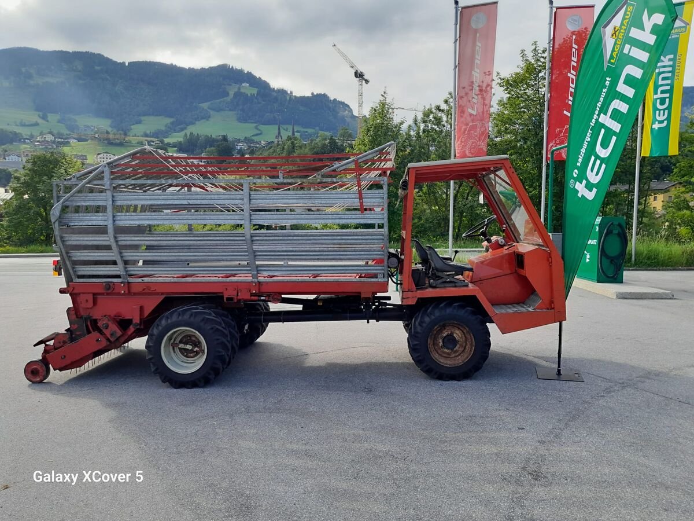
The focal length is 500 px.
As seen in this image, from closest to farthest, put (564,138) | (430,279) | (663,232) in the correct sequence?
(430,279), (564,138), (663,232)

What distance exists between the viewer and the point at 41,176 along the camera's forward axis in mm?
34000

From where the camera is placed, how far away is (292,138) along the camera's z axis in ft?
212

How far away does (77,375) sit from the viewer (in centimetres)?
594

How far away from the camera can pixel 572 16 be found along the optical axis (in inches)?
555

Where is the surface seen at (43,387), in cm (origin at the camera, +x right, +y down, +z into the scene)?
(-335, 140, 550)

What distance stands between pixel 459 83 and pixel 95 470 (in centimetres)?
1270

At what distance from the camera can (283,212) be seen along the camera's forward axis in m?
5.24

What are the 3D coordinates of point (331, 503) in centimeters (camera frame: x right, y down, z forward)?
(-10, 155, 318)

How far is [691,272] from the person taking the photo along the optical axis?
15555 mm

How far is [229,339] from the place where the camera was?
5.43 m

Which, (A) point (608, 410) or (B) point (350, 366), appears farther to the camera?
(B) point (350, 366)

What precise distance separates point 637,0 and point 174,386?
22.3ft

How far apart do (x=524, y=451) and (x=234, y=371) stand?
349 centimetres

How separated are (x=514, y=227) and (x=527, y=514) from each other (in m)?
3.88

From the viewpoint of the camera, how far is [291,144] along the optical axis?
184ft

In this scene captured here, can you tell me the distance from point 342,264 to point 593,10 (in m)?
13.3

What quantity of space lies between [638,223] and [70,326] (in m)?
25.3

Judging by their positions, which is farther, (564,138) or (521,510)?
(564,138)

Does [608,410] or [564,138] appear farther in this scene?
[564,138]

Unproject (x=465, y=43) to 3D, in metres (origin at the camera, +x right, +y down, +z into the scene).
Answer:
(3.18, -5.82, 13.40)

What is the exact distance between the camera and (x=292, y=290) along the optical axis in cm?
536

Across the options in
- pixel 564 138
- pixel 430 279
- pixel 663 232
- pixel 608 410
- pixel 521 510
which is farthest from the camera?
pixel 663 232
